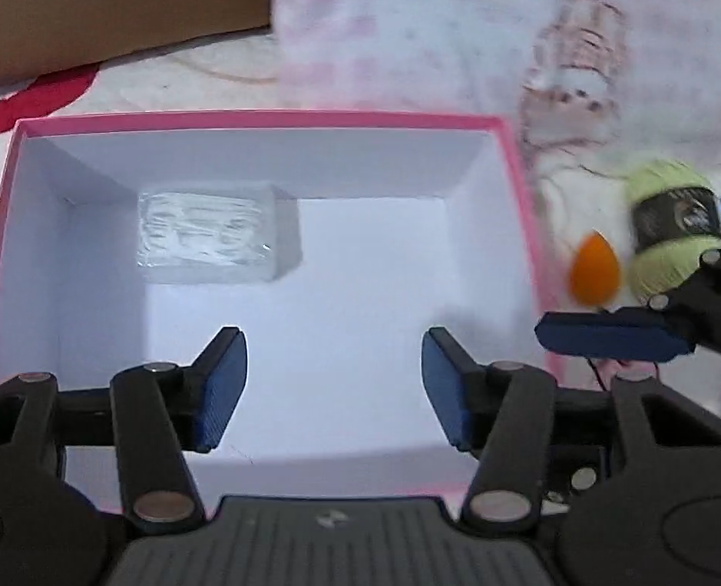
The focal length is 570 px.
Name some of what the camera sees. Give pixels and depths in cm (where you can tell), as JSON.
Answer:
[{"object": "pale green yarn ball", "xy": [668, 225], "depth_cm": 36.6}, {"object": "orange teardrop sponge", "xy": [593, 271], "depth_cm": 37.4}, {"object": "clear plastic-wrapped packet", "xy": [215, 236]}, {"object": "pink-rimmed box", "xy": [534, 240], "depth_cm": 29.4}]

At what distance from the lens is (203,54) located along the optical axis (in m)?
0.385

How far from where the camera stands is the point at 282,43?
328 millimetres

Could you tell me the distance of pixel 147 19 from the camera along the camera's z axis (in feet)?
1.113

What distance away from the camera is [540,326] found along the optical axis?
0.266m

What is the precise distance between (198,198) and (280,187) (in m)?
0.055

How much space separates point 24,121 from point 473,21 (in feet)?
0.865

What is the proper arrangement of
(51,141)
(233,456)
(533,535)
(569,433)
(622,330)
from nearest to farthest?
(533,535), (569,433), (622,330), (51,141), (233,456)

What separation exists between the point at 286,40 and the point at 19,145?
0.171 m

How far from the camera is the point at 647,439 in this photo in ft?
0.234

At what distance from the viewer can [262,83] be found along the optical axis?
15.19 inches

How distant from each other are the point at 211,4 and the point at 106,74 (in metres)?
0.097

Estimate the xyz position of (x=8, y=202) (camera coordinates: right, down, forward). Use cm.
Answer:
(-17.6, -4.0, 24.5)

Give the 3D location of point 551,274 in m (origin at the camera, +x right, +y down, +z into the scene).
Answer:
(0.137, -0.011, 0.395)

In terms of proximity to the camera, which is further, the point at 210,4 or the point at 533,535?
the point at 210,4

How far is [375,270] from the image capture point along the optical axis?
37.3 cm

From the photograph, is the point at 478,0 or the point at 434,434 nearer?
the point at 478,0

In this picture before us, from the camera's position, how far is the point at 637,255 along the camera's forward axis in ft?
1.284
